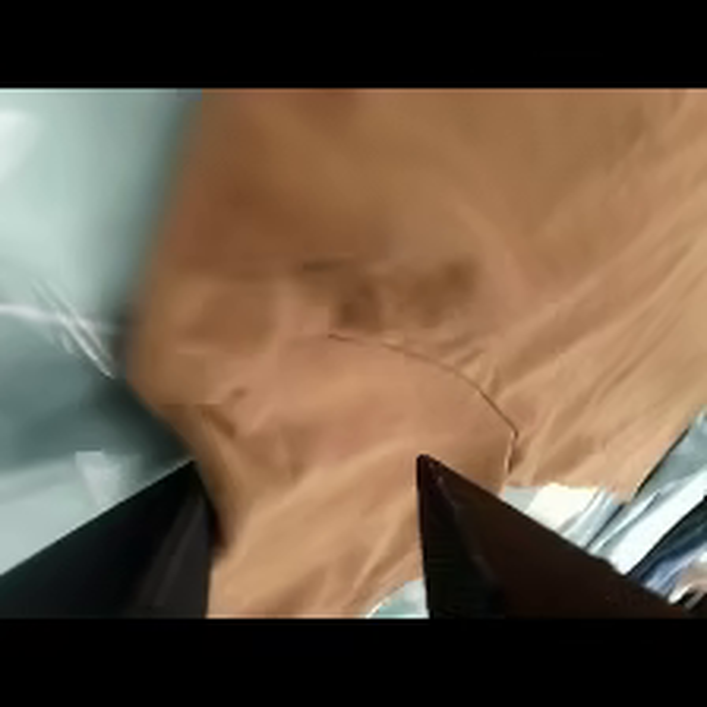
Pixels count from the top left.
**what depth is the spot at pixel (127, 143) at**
about 11 cm

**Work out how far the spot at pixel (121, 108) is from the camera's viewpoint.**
about 10 cm

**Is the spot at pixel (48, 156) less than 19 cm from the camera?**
yep

